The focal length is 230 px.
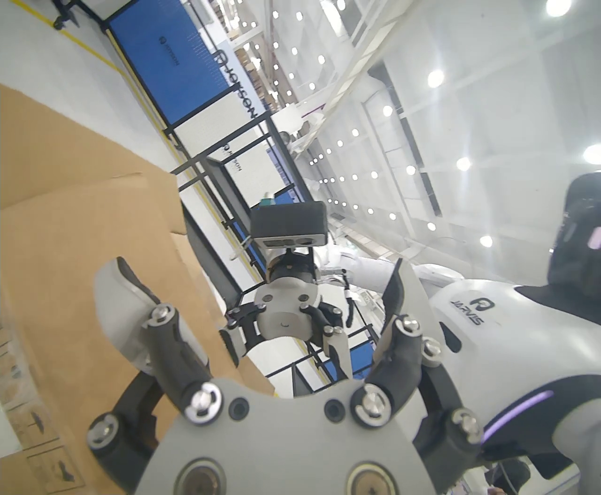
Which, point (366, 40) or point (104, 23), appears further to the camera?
point (366, 40)

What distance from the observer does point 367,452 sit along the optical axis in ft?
0.16

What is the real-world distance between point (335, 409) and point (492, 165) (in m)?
5.21

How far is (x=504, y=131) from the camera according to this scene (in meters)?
3.25

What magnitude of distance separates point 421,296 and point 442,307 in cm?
39.9

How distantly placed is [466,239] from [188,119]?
5631 mm

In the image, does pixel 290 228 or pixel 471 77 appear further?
pixel 471 77

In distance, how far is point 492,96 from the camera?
313.0cm

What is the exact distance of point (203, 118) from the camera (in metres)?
2.88

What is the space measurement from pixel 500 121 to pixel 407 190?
6.984ft

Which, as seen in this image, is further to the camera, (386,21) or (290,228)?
(386,21)

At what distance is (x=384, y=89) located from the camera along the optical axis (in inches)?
174.23

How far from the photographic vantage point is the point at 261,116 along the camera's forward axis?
0.91 m

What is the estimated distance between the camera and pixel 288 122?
17.025ft

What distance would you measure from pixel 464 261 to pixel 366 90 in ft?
14.34

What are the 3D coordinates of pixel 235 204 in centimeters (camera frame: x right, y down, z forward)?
(-25.8, -23.5, 112.2)

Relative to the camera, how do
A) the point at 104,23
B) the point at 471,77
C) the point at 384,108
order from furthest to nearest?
the point at 384,108 → the point at 471,77 → the point at 104,23

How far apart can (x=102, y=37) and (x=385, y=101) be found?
4.80 m

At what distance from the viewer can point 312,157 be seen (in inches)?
255.08

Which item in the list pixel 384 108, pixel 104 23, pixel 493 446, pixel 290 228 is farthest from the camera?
pixel 384 108

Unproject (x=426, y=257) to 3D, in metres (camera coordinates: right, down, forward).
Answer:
(3.400, 0.132, 5.410)

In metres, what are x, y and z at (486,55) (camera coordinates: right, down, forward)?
(2.905, -2.866, 2.905)

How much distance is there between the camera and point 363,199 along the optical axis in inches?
254.17
